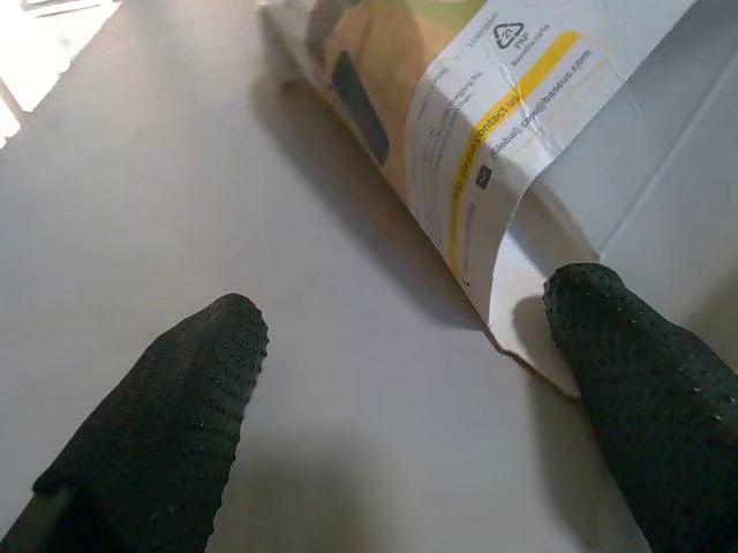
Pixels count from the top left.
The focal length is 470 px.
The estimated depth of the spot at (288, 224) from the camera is 14.4 centimetres.
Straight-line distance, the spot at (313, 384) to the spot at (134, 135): 15.4 centimetres.
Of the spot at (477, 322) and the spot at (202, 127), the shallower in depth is the spot at (477, 322).
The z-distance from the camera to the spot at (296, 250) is 13.5 centimetres.
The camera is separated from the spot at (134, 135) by 19.8 centimetres.
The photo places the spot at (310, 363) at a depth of 10.7 centimetres.
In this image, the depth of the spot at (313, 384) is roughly 10.3 centimetres.
